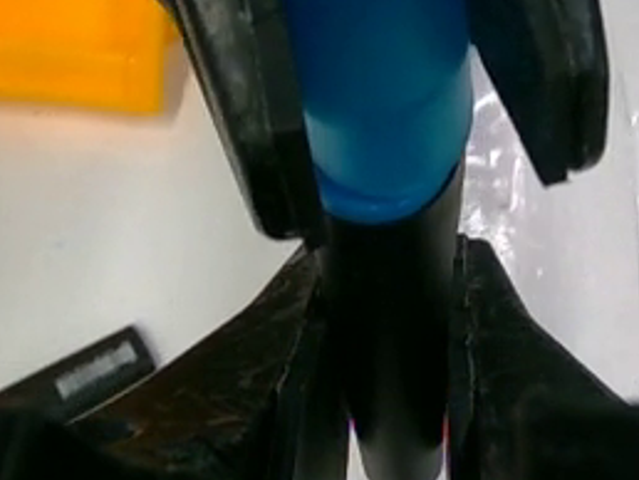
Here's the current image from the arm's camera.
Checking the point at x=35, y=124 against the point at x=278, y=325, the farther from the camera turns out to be the point at x=35, y=124.
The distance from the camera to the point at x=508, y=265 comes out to 45.6 cm.
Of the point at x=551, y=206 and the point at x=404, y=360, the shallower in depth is the point at x=404, y=360.
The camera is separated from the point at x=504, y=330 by 10.1 cm.
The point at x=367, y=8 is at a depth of 7.2 cm.
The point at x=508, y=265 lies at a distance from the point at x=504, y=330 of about 36.2 cm.
